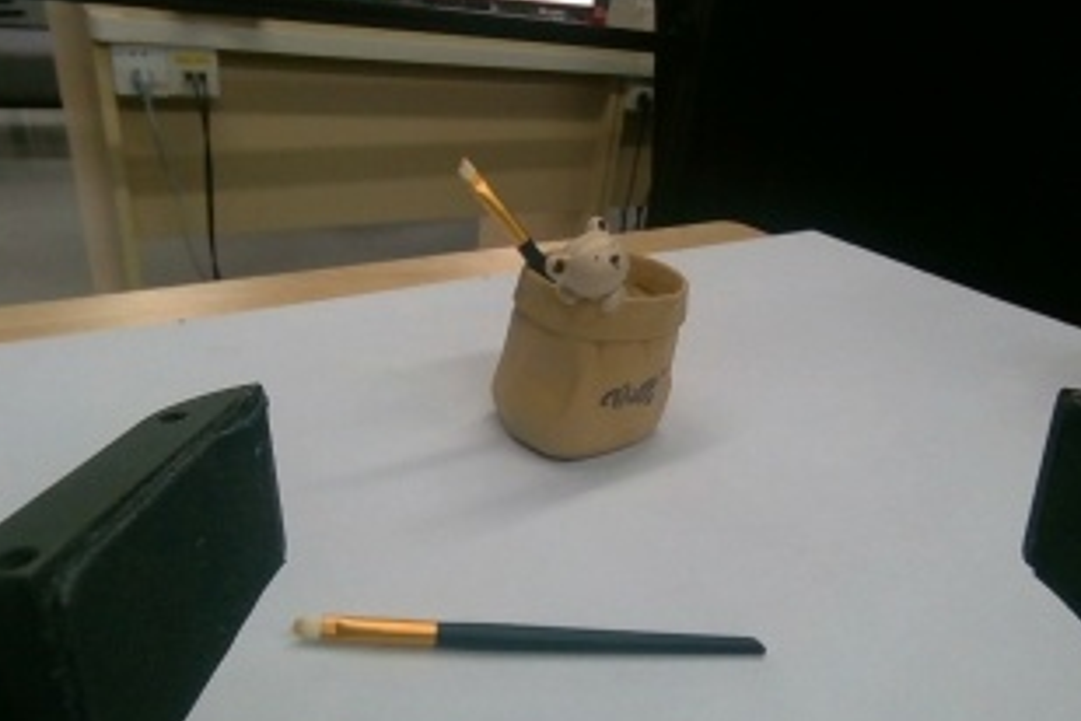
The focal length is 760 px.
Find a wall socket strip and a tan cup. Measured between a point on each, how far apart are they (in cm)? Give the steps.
Wall socket strip: pixel (159, 64), depth ≈ 133.9 cm
Tan cup: pixel (582, 383), depth ≈ 32.2 cm
Difference in the image plane ≈ 94.8 cm
Depth difference = 133.9 − 32.2 = 101.7 cm
Distance = √(difference in the image plane² + depth difference²) = √(94.8² + 101.7²) = 139.0 cm
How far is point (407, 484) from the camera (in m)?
0.312
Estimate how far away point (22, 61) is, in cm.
296.7
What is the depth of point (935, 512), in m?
0.345
